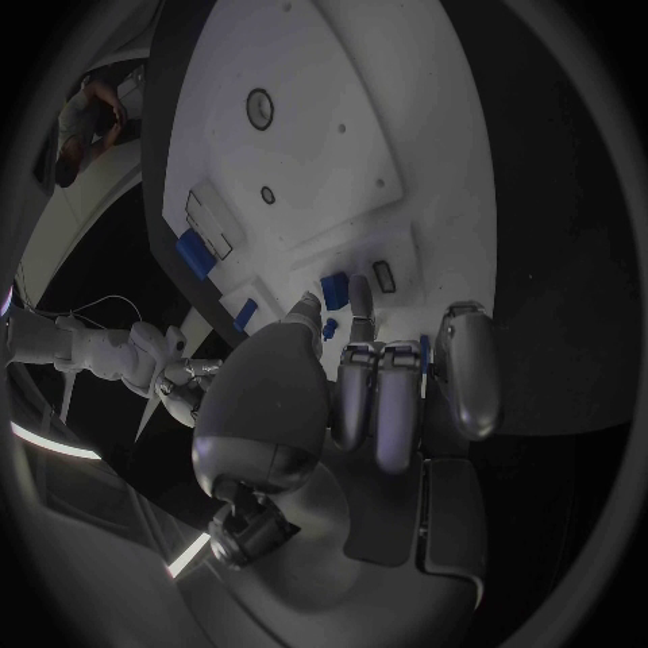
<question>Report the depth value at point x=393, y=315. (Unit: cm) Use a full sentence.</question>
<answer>The camera is separated from point x=393, y=315 by 16.3 centimetres.</answer>
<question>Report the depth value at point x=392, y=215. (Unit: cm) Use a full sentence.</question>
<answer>Relative to the camera, point x=392, y=215 sits at a depth of 10.3 centimetres.</answer>
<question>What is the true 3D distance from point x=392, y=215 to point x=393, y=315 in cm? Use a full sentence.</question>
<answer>In the real scene, point x=392, y=215 and point x=393, y=315 are separated by 7.9 centimetres, point to point.</answer>
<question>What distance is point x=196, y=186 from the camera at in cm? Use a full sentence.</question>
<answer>The camera is separated from point x=196, y=186 by 13.4 centimetres.</answer>
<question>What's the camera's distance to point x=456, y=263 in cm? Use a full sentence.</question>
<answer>Point x=456, y=263 has a depth from the camera of 10.1 centimetres.</answer>
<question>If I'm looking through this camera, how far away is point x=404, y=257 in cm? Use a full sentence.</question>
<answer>The distance from the camera to point x=404, y=257 is 11.0 centimetres.</answer>
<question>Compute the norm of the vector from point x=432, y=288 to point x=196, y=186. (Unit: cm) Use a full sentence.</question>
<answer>Measured point to point, point x=432, y=288 and point x=196, y=186 are 22.4 centimetres apart.</answer>
